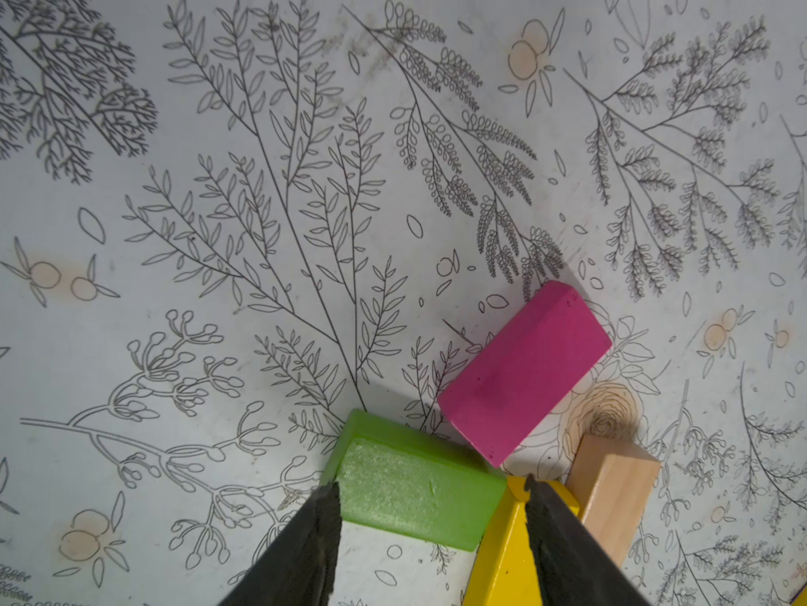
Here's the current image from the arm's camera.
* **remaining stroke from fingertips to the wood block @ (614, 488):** 3.0 cm
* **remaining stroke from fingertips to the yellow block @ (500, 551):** 1.6 cm
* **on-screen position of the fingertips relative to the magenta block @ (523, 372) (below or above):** below
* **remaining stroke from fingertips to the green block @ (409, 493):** 1.4 cm
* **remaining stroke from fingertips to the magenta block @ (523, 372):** 3.4 cm
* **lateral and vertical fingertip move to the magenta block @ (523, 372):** 3.4 cm to the right; 1.5 cm up
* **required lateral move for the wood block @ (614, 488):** right
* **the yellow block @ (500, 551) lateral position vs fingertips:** 2.9 cm to the right
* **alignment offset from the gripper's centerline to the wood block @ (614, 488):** 7.7 cm to the right; 3.7 cm down
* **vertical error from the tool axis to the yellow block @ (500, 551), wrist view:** 5.2 cm down
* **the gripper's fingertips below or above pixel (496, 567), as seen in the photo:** above
